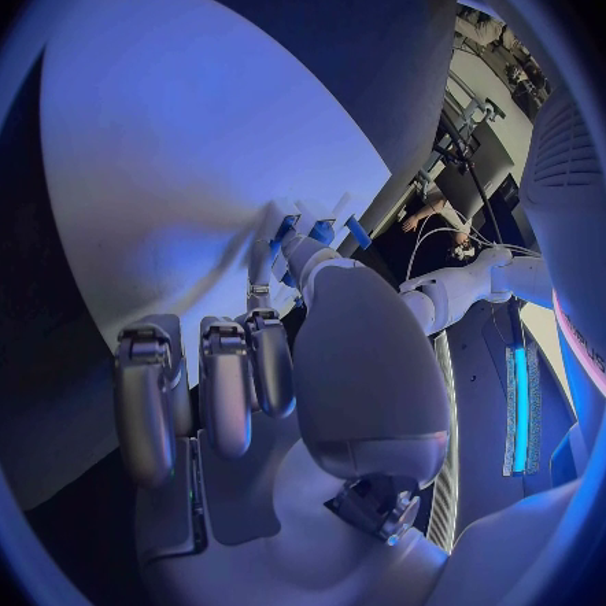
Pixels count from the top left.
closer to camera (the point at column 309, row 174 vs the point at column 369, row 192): point at column 309, row 174
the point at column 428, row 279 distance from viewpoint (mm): 353
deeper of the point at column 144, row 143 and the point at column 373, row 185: point at column 373, row 185
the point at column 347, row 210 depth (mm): 213
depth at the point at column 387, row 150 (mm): 191
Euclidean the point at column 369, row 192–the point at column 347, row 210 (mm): 69
